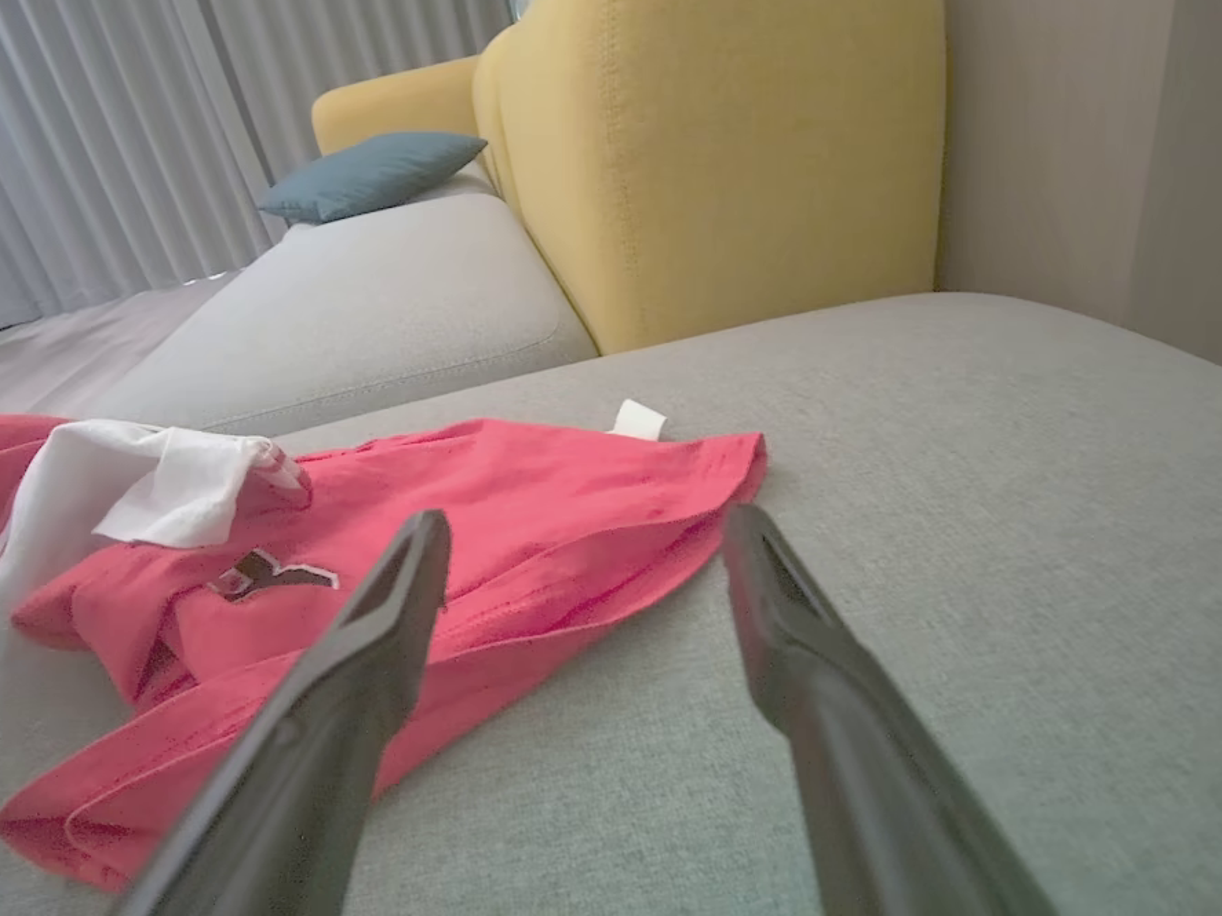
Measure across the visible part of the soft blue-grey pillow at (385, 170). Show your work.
Actual size ≈ 55.2 cm
Endpoints: (274, 214), (473, 136)
Apparent size = √((473 - 274)² + (214 - 136)²) = 214 px
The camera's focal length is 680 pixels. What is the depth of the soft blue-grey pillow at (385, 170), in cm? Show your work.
Depth = focal length × actual size / apparent size = 680 × 55.2 / 214 = 175.4 cm
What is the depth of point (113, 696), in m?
0.255
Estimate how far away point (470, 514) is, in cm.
30.1
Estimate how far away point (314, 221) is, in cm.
165.7
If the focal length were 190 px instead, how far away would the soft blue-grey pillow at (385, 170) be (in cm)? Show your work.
Depth = focal length × actual size / apparent size = 190 × 55.2 / 214 = 49.0 cm
